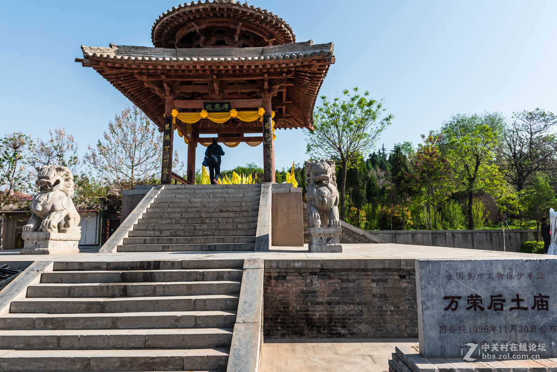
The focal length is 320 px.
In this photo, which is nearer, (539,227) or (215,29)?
(215,29)

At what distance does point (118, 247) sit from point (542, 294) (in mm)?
7056

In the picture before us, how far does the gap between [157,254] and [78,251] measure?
8.17ft

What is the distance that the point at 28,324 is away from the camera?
3.76 meters

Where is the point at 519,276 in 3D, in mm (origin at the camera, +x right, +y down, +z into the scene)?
(2206, 825, 2975)

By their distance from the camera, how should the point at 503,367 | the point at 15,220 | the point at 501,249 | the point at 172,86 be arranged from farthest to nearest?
1. the point at 15,220
2. the point at 501,249
3. the point at 172,86
4. the point at 503,367

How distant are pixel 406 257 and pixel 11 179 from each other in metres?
17.7

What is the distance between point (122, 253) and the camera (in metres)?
6.62

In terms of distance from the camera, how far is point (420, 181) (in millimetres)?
19578

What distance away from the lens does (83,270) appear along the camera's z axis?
4.61 m

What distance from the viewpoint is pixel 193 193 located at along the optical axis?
936cm

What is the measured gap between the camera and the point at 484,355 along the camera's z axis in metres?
2.84

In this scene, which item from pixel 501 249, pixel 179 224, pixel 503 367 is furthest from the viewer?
pixel 501 249

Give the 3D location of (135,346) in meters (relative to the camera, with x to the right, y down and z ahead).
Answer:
(-1.51, 1.70, 3.44)

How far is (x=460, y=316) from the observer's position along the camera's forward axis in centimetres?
294

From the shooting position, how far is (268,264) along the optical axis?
468 centimetres

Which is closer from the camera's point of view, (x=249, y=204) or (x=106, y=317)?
(x=106, y=317)

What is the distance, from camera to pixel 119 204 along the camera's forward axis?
640 inches

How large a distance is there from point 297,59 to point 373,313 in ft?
23.8

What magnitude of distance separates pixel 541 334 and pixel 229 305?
124 inches

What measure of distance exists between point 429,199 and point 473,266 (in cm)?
1746

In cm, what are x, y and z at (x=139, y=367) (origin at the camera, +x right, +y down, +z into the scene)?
(-137, 178, 319)

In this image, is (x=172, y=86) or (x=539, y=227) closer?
(x=172, y=86)
